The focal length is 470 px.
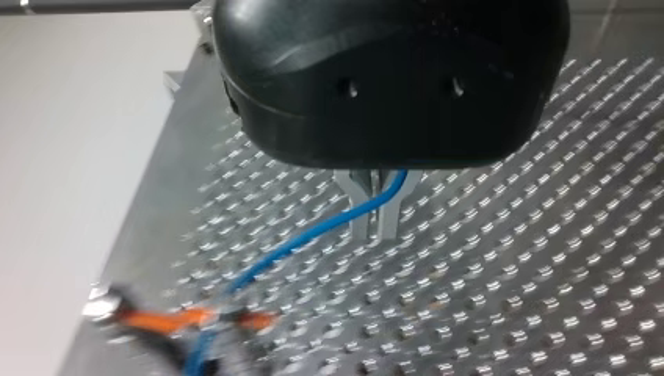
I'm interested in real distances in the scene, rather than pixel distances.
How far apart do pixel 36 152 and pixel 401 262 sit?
1.058 ft

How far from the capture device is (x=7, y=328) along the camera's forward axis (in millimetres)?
305

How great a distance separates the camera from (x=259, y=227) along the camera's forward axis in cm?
31.7

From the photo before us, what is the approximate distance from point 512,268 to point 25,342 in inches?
11.95

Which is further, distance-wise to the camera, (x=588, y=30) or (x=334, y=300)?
(x=588, y=30)

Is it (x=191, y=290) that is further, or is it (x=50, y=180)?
(x=50, y=180)

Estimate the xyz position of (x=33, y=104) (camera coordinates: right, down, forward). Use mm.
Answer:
(-283, -92, 445)

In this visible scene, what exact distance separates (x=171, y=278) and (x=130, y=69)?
25.7 cm

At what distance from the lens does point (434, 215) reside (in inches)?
12.36

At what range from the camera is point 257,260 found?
0.989 feet

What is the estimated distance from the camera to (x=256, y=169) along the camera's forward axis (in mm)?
348

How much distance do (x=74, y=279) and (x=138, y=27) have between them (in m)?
0.312

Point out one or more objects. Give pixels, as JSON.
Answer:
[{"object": "blue cable", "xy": [313, 231]}]

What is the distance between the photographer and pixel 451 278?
0.285m

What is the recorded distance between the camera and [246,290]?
290mm

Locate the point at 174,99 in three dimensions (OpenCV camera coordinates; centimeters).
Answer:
(-13.6, -8.7, 40.0)

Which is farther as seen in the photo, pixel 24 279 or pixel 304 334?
pixel 24 279

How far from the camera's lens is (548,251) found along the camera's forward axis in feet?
0.953
